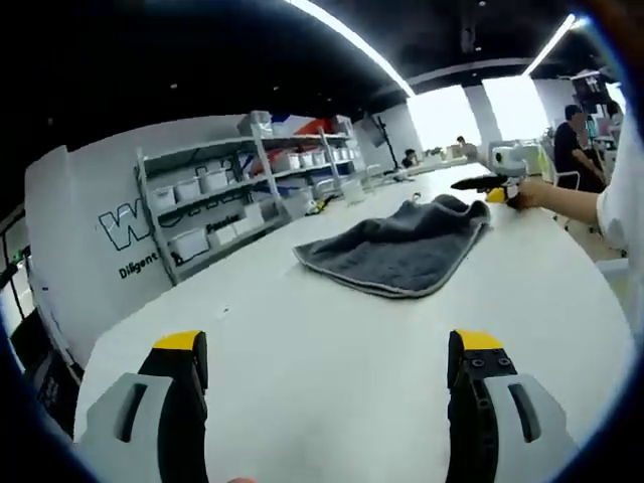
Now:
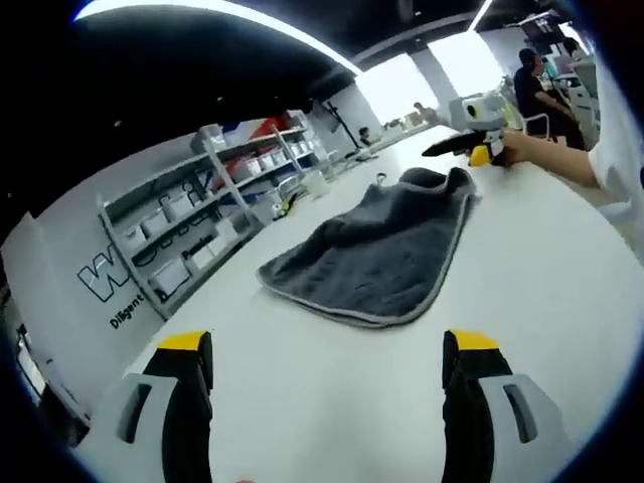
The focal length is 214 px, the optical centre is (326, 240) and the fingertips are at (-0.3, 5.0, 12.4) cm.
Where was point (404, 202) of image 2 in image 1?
[433, 217]
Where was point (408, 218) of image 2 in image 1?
[433, 230]
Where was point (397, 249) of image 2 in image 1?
[421, 250]
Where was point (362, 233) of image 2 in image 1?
[394, 235]
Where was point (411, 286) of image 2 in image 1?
[428, 274]
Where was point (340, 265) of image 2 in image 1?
[373, 255]
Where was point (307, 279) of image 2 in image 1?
[342, 261]
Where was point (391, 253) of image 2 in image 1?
[416, 252]
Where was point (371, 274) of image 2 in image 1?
[398, 263]
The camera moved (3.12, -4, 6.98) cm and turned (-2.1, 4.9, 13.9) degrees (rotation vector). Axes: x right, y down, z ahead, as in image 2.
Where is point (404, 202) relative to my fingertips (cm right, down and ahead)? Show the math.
In image 1: (433, 217)
Lens distortion: too large to triangulate
Estimated depth ~ 28.2 cm
Right of the camera ~ 10.9 cm
Down from the camera ~ -5.3 cm
From the fingertips = (right, down, depth) - fingertips = (10.9, -5.3, 28.2) - (-0.3, 5.0, 12.4) = (11.2, -10.3, 15.8) cm
Between the fingers? no
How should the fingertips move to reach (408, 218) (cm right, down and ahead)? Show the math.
In image 1: (433, 230)
Lens distortion: too large to triangulate
Estimated depth ~ 28.4 cm
Right of the camera ~ 11.5 cm
Down from the camera ~ -3.0 cm
From the fingertips = (right, down, depth) - fingertips = (11.5, -3.0, 28.4) - (-0.3, 5.0, 12.4) = (11.8, -8.0, 16.0) cm
Between the fingers? no
